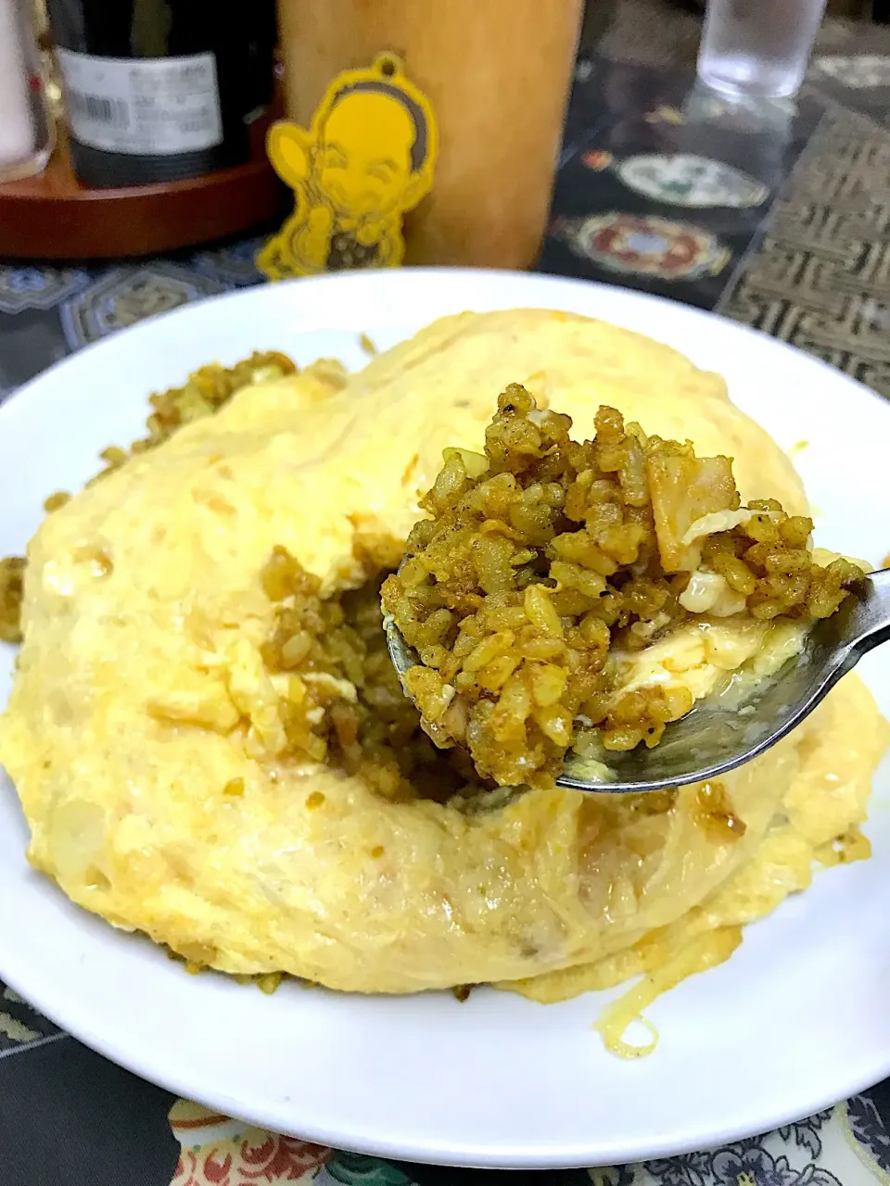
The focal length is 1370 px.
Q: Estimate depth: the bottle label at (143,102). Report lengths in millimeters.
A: Around 414 mm.
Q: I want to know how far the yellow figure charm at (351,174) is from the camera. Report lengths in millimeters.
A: About 404 mm.
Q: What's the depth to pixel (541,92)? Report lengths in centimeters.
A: I'd say 40.0 cm.
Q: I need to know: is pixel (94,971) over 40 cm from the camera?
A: No.
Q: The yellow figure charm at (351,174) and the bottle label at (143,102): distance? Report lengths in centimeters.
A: Somewhere around 6.9 cm.
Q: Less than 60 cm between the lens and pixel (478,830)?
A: Yes.
